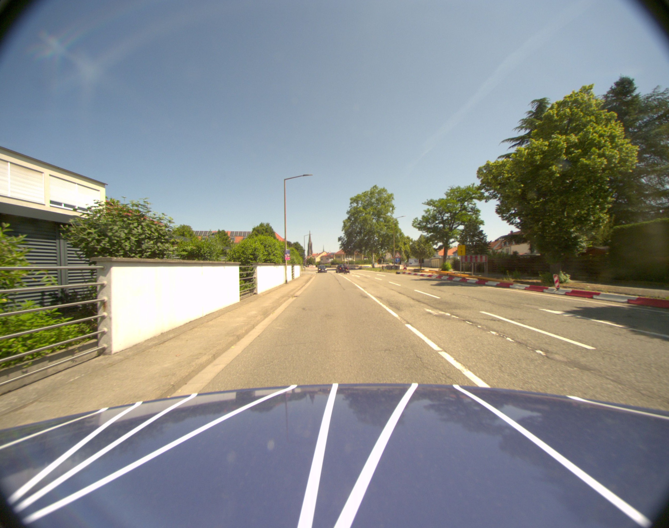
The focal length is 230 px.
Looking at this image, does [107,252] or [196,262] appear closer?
[107,252]

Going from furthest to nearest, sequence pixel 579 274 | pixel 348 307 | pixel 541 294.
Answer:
pixel 579 274 > pixel 541 294 > pixel 348 307

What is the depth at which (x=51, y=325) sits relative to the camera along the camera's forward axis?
344 centimetres

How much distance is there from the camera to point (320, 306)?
30.8 feet

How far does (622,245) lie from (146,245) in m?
23.7

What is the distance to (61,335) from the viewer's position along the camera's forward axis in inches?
141

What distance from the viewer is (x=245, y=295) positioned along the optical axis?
10.6 metres

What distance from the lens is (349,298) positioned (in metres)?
11.0

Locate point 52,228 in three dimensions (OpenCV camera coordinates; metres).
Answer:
(-7.15, -0.96, 5.93)

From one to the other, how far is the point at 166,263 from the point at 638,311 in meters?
12.9

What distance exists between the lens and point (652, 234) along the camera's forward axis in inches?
509

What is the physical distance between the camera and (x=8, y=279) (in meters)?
3.12

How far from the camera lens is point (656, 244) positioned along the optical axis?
41.7ft

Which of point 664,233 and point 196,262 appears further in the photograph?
point 664,233

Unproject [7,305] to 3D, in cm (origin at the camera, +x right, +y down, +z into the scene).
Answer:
(-380, 45, 272)

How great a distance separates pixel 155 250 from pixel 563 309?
11428mm

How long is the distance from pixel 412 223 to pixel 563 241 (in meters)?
23.6

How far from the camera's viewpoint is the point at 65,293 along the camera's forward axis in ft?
17.6

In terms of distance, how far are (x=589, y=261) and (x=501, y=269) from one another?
1024cm

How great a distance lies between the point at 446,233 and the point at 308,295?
3097 cm

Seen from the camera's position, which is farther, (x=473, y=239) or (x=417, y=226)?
(x=417, y=226)

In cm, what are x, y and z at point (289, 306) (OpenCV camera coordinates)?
(-188, 163, 963)

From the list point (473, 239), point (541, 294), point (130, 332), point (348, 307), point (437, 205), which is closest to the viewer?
point (130, 332)
